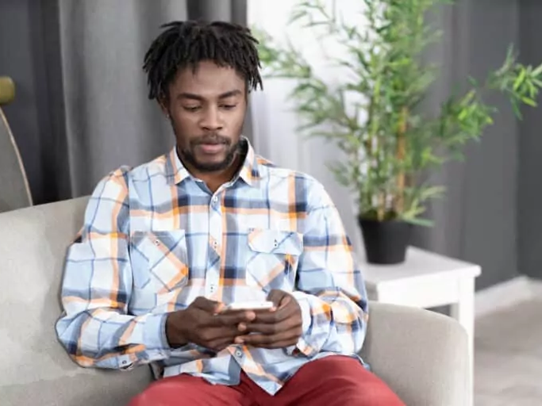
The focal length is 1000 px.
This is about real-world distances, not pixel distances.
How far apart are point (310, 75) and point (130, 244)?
86 cm

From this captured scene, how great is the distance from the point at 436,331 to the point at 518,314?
1.86 m

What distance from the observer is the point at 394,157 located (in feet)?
8.06

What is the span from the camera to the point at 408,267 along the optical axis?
2.43 metres

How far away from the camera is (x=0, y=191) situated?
2057 millimetres

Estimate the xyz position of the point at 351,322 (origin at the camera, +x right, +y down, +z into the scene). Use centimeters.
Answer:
(14, 20, 172)

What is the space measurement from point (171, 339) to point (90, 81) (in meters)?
0.76

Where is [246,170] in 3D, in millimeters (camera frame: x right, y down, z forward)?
(-44, -58, 1777)

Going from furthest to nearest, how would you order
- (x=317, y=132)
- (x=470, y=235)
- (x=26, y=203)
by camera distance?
(x=470, y=235), (x=317, y=132), (x=26, y=203)

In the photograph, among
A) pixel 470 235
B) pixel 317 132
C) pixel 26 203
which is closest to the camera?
pixel 26 203

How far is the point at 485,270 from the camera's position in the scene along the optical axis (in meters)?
3.50

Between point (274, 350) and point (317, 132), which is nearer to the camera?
point (274, 350)

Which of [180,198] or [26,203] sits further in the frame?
[26,203]

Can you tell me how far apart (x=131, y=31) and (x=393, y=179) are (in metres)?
0.73

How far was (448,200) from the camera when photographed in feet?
10.2

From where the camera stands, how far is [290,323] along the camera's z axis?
161cm

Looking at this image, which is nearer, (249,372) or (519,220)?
(249,372)

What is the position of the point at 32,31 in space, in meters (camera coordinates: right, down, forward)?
(-0.54, -0.39, 2.29)

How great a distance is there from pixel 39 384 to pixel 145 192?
38 centimetres

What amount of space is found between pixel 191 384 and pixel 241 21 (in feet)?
3.42

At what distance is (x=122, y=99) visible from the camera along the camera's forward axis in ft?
7.22

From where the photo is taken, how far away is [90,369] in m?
1.69

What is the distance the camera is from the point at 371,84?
8.63ft
